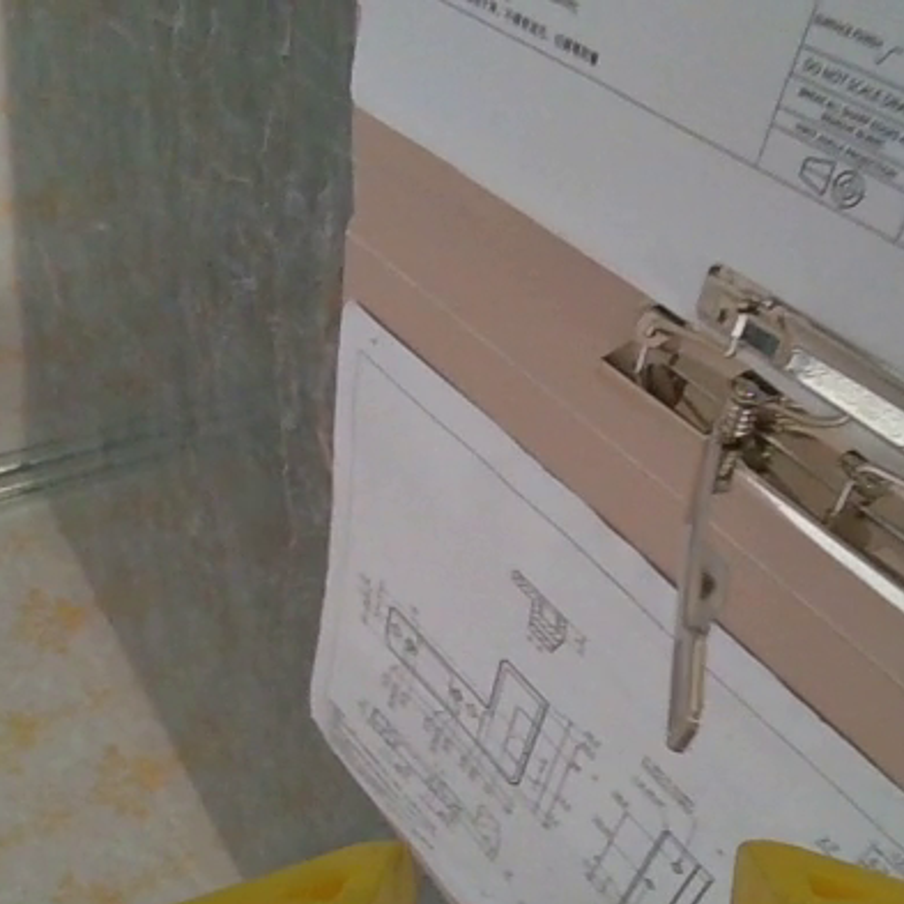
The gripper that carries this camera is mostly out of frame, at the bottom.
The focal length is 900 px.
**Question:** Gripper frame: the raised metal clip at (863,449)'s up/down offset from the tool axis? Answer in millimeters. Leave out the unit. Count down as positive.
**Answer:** -20

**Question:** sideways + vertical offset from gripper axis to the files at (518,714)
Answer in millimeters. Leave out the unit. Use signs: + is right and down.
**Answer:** -17, 92

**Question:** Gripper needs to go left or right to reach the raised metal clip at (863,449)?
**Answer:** right

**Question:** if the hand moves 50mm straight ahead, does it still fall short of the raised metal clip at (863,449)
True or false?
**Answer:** True.

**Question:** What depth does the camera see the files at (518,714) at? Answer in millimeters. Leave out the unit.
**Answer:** 271

